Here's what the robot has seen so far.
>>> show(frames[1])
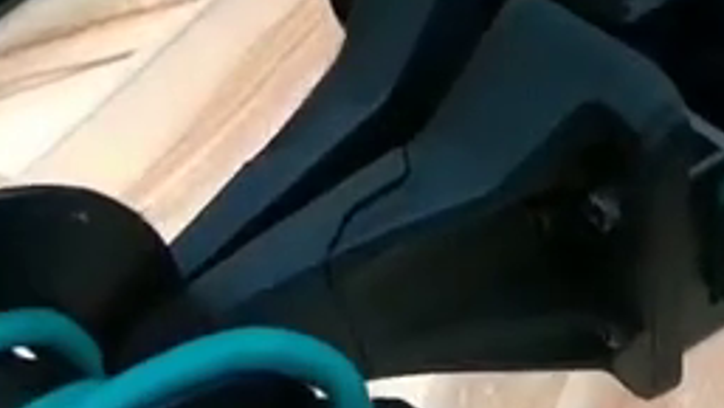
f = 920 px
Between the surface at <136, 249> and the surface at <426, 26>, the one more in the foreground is the surface at <136, 249>.
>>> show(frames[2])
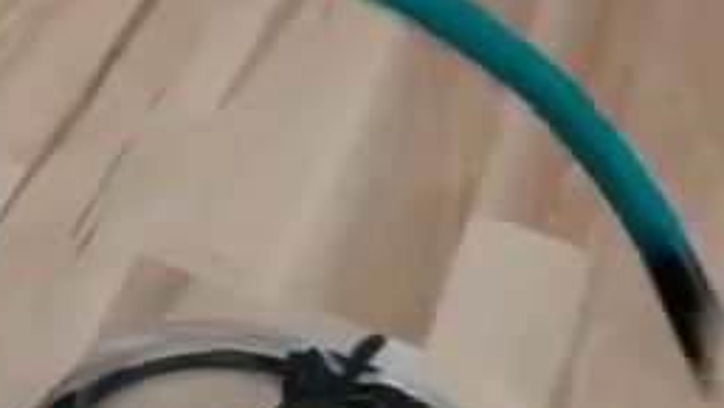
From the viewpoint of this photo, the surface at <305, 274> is 27.0 cm away.
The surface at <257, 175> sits 28.7 cm from the camera.
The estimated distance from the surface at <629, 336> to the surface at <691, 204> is 5.7 cm.
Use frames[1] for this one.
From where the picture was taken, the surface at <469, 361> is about 13.2 cm away.
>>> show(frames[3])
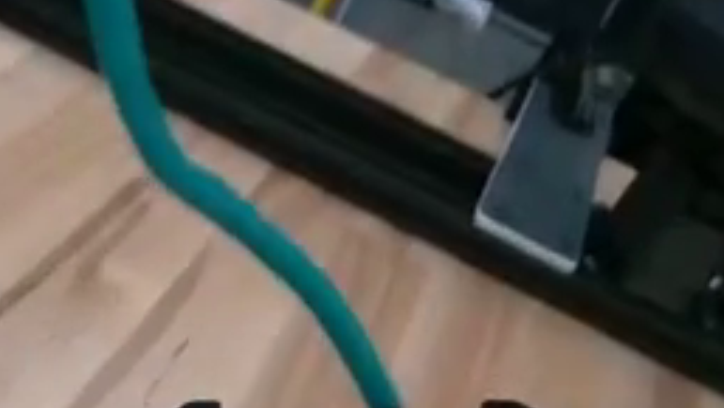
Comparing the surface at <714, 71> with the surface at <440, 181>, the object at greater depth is the surface at <440, 181>.
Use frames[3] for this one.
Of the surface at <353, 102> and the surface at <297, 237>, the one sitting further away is the surface at <353, 102>.
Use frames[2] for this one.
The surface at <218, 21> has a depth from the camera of 32.2 cm.
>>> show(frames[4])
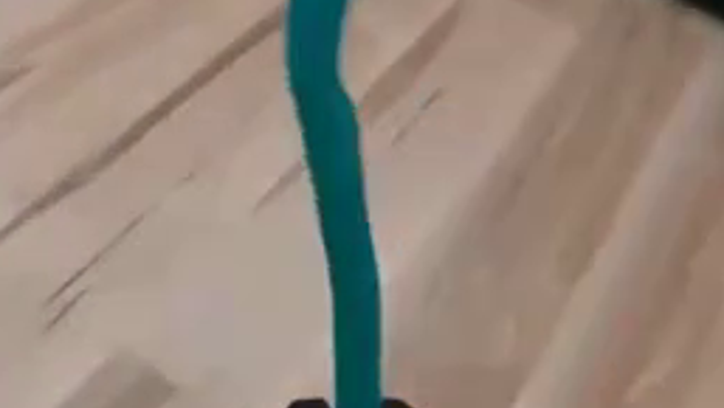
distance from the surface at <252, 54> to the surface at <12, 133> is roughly 8.5 cm
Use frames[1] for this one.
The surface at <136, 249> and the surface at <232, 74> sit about 30.6 cm from each other.
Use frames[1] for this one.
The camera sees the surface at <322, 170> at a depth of 13.0 cm.
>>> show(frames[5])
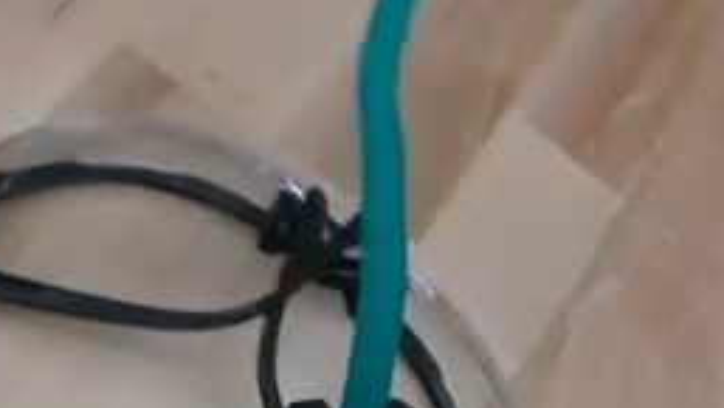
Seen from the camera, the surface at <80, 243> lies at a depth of 19.3 cm.
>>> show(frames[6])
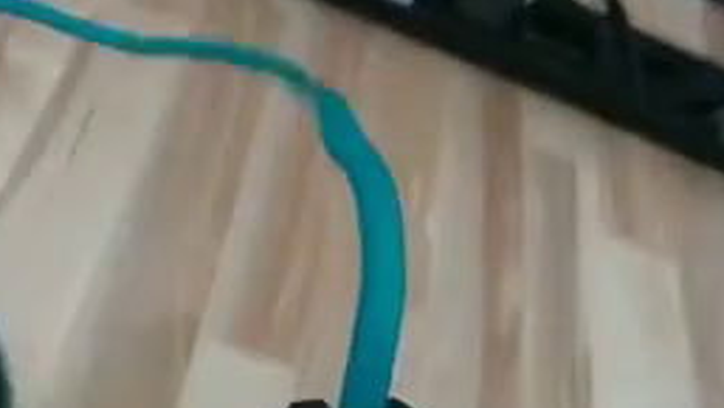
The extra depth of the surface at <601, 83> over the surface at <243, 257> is 14.8 cm.
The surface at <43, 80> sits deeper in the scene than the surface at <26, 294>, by 6.7 cm.
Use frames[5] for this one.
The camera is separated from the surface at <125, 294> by 19.2 cm.
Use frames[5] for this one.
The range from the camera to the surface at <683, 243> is 25.9 cm.
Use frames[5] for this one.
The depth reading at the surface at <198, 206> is 20.8 cm.
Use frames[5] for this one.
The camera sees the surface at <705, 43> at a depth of 29.8 cm.
